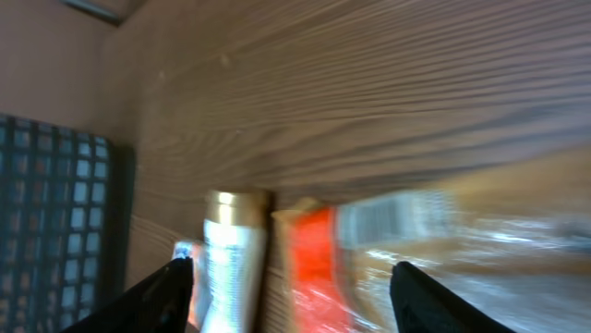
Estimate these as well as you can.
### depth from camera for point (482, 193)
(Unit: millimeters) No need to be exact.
155 mm

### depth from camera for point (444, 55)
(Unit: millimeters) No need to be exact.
176 mm

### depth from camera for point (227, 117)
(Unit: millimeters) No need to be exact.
324 mm

